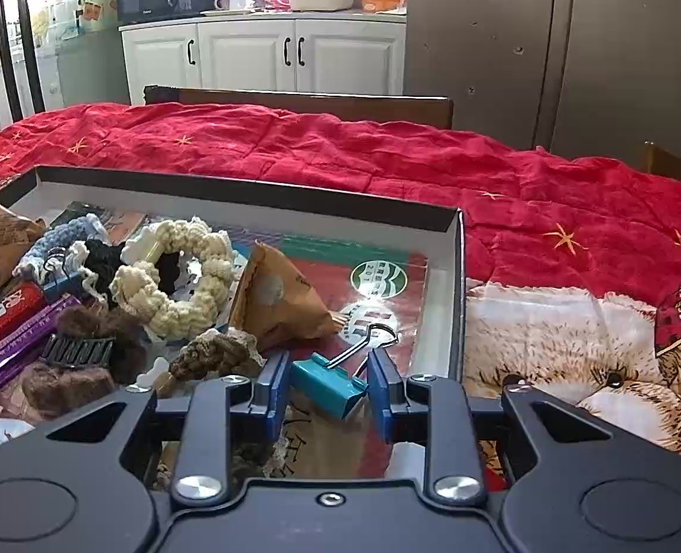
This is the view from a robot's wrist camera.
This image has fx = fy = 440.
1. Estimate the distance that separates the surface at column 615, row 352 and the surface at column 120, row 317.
roughly 23.6 centimetres
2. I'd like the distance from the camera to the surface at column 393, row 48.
Maybe 141.6 centimetres.
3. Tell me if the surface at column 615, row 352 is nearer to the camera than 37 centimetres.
yes
